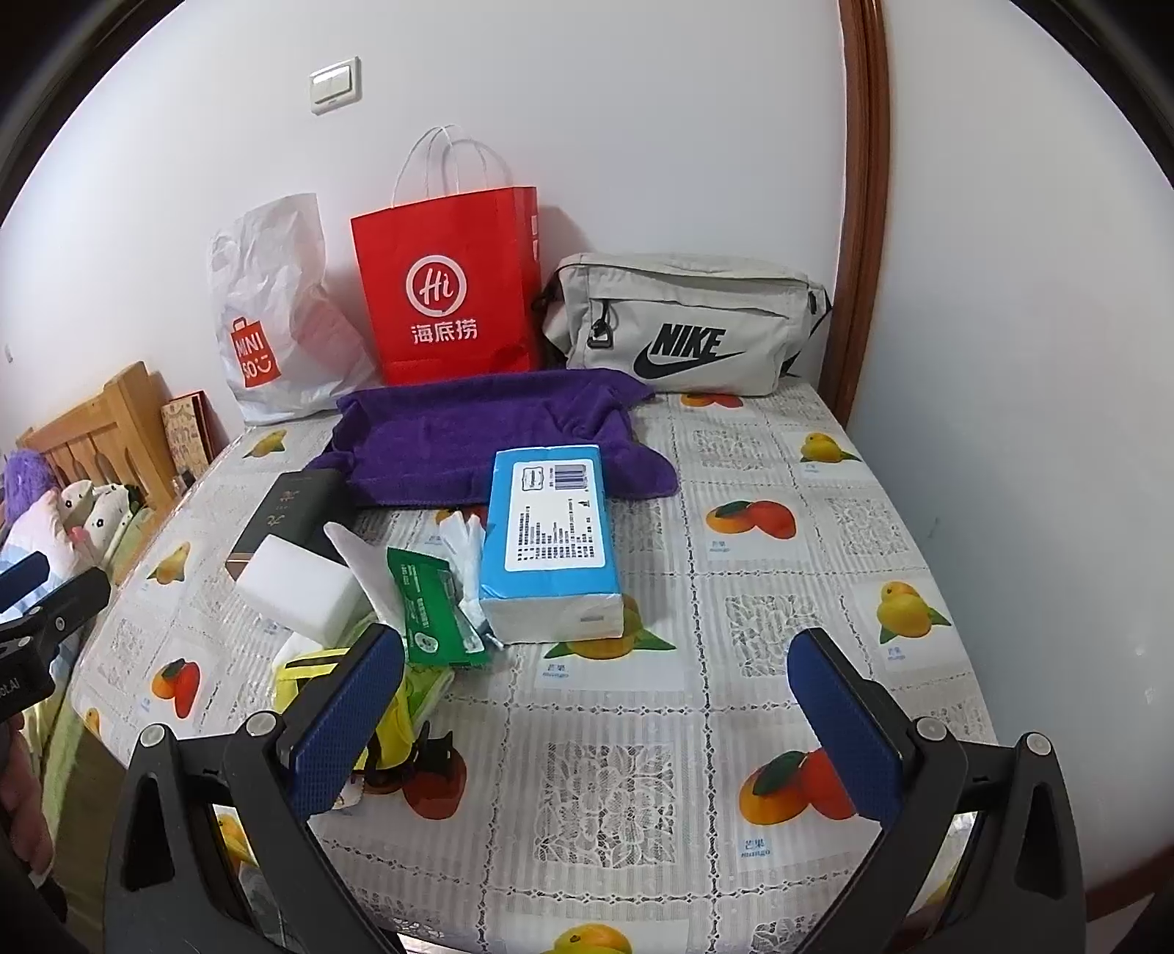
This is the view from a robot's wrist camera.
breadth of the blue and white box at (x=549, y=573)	86 millimeters
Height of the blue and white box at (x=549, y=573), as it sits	61 millimeters
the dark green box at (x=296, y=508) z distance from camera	323 millimeters
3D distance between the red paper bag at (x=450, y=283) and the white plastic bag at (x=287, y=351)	242 millimeters
